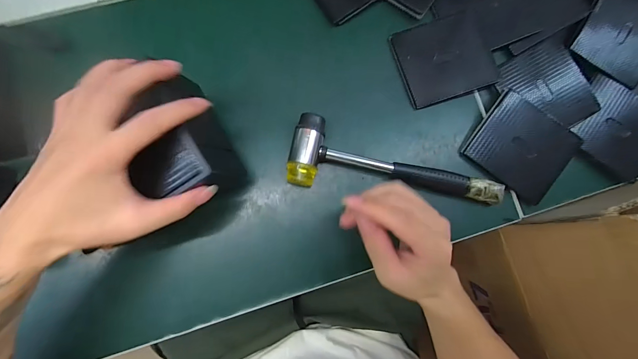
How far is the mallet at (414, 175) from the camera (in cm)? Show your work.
Edge pixels: (290, 146), (503, 196)
Physical size ~ 25.4 cm
Size in the image = sqrt((503 - 290)**2 + (196 - 146)**2) = 219 px
Focal length ~ 310 px
Distance = focal length * physical size / size in the image = 310 * 25.4 / 219 = 36.0 cm
